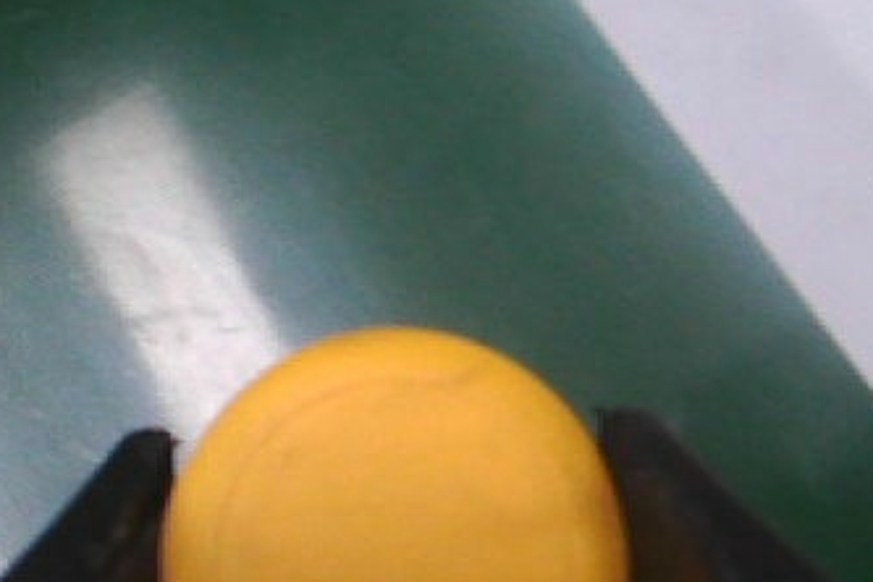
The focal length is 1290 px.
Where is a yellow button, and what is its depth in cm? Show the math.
Position in the image: (399, 570)
Opposite edges: (163, 578), (625, 578)
Span in pixels = 625 − 163 = 462 px
Physical span ≈ 3.5 cm
Depth = focal length × physical span ÷ span in pixels = 1290 × 3.5 ÷ 462 = 9.8 cm
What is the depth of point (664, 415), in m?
0.207
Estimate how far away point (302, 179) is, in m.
0.220
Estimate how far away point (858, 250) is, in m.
0.286
